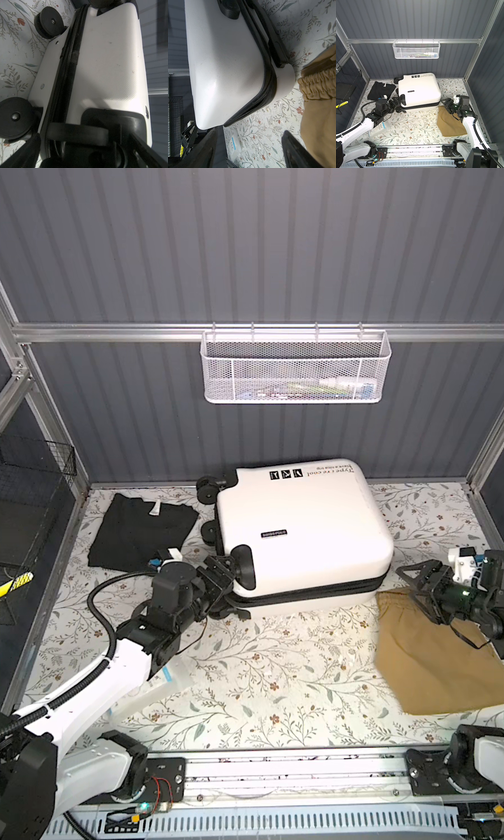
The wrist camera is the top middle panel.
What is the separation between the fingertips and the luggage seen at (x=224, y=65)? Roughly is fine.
The fingertips are 0.08 meters from the luggage seen at (x=224, y=65).
